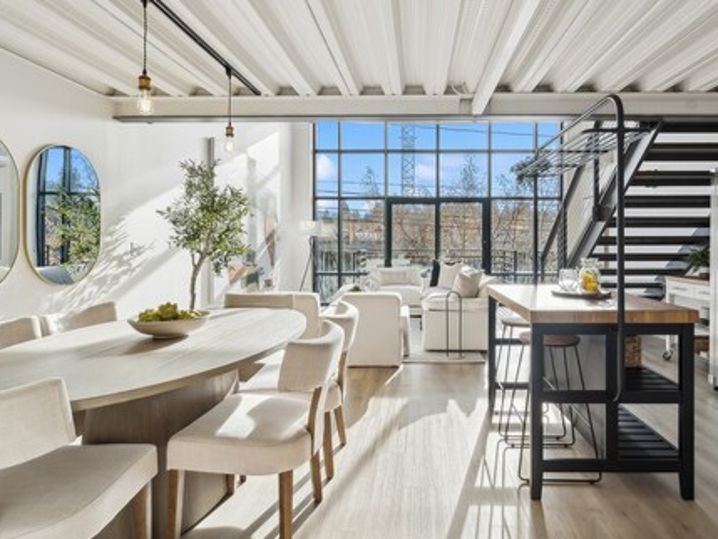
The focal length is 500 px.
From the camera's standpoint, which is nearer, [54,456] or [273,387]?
[54,456]

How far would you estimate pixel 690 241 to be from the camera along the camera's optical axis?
521 cm

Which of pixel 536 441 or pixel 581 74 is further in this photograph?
pixel 581 74

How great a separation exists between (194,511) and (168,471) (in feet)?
1.27

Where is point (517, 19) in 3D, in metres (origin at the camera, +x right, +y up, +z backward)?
(0.87, 1.37, -2.58)

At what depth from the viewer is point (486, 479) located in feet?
8.76

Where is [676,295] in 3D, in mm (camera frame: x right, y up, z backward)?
(3392, -277, -4973)

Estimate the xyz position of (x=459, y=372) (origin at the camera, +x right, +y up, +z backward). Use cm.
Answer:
(100, -100, -480)

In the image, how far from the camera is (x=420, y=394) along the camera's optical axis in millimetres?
4144

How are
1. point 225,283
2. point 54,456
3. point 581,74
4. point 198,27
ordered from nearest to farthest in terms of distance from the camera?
point 54,456, point 198,27, point 581,74, point 225,283

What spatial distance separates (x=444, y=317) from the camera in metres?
5.63

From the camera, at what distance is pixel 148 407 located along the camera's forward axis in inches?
88.4

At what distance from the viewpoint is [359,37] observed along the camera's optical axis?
10.4ft

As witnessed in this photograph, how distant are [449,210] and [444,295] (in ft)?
12.4

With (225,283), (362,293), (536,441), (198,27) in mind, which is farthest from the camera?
(225,283)

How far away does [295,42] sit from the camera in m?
3.28

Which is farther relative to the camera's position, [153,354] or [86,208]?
[86,208]

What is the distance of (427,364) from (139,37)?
3.75m

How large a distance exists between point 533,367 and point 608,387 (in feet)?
1.60

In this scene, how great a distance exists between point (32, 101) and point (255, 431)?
3.05 m

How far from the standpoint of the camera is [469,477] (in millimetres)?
2698

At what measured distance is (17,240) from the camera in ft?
11.7

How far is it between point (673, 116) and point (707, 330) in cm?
225
